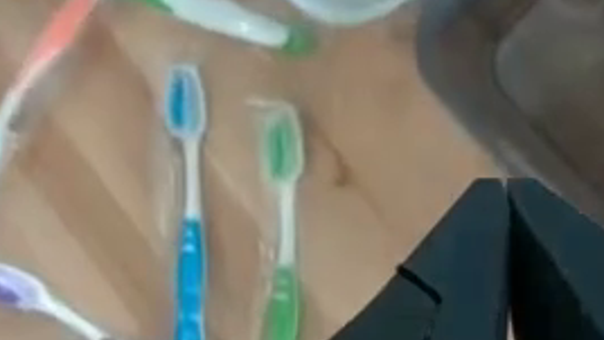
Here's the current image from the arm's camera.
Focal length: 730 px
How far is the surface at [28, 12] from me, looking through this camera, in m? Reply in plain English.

The surface at [28, 12] lies at roughly 0.353 meters from the camera.

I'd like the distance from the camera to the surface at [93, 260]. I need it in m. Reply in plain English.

Measured from the camera, the surface at [93, 260] is 0.345 meters away.

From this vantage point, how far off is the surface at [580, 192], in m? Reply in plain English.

The z-distance from the camera to the surface at [580, 192] is 0.267 meters.

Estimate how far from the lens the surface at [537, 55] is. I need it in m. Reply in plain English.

The range from the camera to the surface at [537, 55] is 0.272 meters.

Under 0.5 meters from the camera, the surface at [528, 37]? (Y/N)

Y

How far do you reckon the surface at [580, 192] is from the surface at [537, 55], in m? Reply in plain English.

Taking depth into account, the surface at [580, 192] and the surface at [537, 55] are 0.055 meters apart.

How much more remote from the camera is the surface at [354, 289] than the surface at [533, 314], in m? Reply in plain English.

Along the optical axis, the surface at [354, 289] lies beyond the surface at [533, 314] by 0.216 meters.

